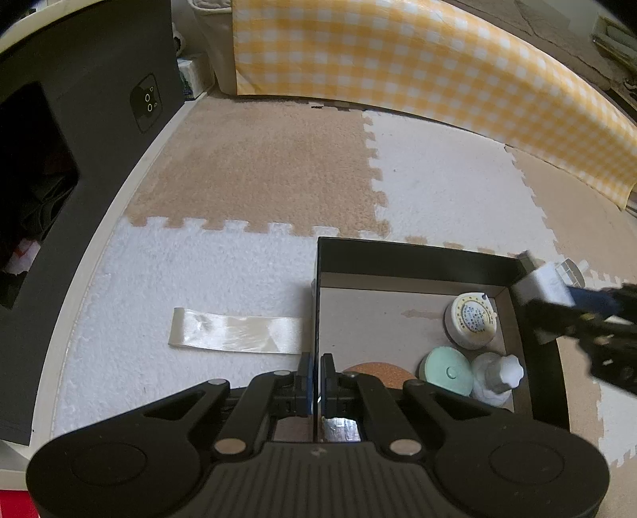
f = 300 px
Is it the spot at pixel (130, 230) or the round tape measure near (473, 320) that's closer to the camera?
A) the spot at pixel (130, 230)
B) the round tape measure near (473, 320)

B

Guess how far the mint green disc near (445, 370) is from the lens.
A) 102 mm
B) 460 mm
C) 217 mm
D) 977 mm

C

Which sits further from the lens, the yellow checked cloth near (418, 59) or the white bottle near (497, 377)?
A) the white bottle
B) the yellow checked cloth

B

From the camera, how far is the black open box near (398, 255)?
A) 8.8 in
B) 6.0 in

A

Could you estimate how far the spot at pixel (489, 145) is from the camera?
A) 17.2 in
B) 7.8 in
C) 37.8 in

A

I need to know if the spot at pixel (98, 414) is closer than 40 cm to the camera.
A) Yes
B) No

A

